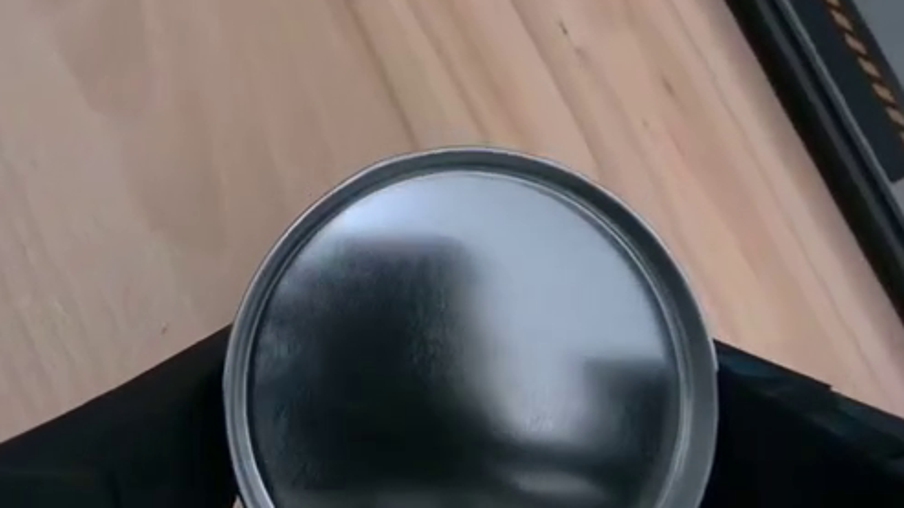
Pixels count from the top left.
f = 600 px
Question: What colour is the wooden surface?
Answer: Light brown.

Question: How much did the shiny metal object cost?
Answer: Can't tell from the photo.

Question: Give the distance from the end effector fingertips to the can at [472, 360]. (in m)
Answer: 0.027 m

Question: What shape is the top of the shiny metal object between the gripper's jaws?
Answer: Round.

